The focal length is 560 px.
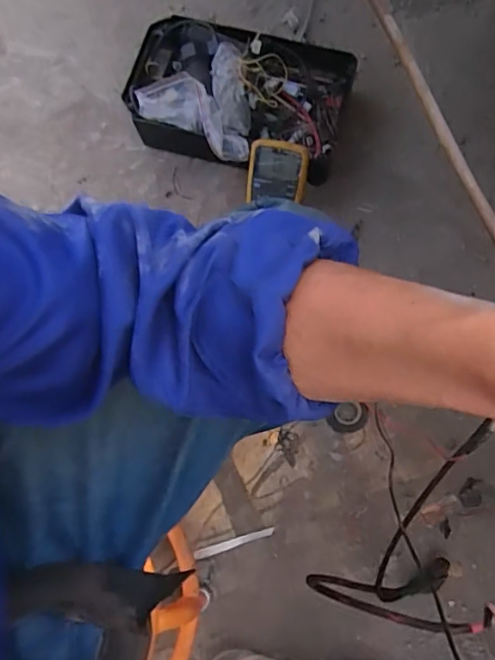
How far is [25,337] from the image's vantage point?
0.868 feet

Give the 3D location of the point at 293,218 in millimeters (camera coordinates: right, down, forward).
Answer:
(27, -61, 297)

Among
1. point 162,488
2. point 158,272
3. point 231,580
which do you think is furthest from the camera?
point 231,580

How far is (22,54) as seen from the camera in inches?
38.96

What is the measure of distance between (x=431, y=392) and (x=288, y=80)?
0.801 m

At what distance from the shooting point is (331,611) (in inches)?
30.17

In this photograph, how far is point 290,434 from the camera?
82.8 centimetres

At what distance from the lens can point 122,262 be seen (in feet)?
0.958

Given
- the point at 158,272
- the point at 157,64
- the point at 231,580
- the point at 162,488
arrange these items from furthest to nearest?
the point at 157,64 → the point at 231,580 → the point at 162,488 → the point at 158,272

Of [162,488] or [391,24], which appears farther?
[162,488]

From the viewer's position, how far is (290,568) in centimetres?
78.2

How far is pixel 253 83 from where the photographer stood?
0.874m

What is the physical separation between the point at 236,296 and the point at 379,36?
0.949 meters

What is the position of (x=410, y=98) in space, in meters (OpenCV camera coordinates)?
(0.278, -0.393, 0.903)

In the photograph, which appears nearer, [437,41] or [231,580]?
[231,580]

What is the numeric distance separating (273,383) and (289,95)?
2.469 feet

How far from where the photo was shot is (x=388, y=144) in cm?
97.2

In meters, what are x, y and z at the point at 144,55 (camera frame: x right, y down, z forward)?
(-0.167, -0.462, 0.932)

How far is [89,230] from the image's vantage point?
0.969 ft

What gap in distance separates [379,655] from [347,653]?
42 mm

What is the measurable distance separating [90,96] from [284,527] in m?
0.770

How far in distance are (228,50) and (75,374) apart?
72.8 cm

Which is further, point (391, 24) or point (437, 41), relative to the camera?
point (437, 41)
